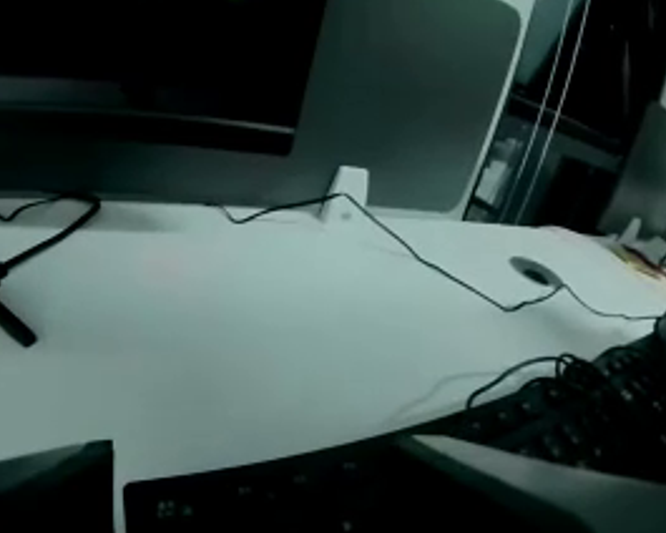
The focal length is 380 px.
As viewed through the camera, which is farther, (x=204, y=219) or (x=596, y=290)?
(x=596, y=290)

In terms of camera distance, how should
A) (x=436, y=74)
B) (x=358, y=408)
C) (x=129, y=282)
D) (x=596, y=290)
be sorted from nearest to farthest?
(x=358, y=408), (x=129, y=282), (x=436, y=74), (x=596, y=290)

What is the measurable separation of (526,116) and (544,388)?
866mm

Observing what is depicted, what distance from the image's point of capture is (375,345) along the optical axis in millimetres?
246

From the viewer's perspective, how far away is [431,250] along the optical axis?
393 millimetres

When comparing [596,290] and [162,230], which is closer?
[162,230]

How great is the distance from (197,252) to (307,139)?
14.6 cm

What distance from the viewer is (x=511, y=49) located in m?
0.36

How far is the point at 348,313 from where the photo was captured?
10.47 inches

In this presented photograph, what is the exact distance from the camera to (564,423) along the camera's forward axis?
0.18 m

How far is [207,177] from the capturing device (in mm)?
325

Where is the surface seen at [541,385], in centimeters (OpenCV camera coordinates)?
(12.2, 6.8, 21.0)

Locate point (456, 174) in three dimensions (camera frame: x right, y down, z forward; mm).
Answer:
(141, -102, 425)

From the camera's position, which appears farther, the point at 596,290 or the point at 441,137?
the point at 596,290

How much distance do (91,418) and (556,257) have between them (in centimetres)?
53.7

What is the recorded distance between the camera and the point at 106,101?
160 millimetres

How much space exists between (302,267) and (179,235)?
0.344 ft

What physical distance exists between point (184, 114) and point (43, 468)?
17.7 cm

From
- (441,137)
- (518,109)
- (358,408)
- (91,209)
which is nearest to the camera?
(358,408)

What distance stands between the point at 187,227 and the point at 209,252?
43 mm

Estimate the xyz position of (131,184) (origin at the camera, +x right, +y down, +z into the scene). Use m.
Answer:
(-0.177, -0.074, 0.302)

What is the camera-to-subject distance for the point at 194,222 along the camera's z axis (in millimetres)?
316

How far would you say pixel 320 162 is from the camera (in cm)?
35.4
